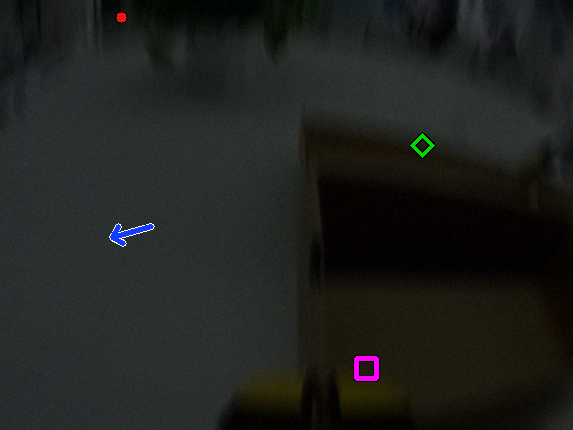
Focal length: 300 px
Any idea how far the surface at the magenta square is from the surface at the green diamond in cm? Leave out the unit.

27.4

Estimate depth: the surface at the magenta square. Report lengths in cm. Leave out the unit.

17.6

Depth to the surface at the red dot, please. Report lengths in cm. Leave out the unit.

369.9

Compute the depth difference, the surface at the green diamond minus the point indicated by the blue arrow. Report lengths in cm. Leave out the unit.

7.7

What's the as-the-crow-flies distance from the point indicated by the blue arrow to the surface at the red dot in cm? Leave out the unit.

558.7

